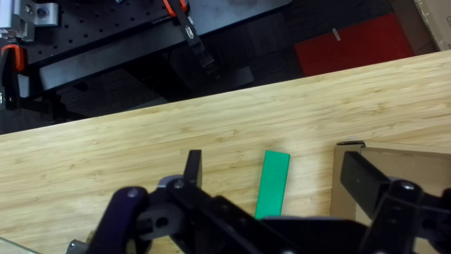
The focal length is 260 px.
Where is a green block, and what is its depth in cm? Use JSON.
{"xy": [276, 163], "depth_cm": 30.9}
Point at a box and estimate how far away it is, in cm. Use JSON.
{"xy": [417, 163], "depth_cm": 31.5}
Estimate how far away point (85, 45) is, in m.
0.399
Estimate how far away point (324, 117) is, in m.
0.327
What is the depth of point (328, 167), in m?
0.321
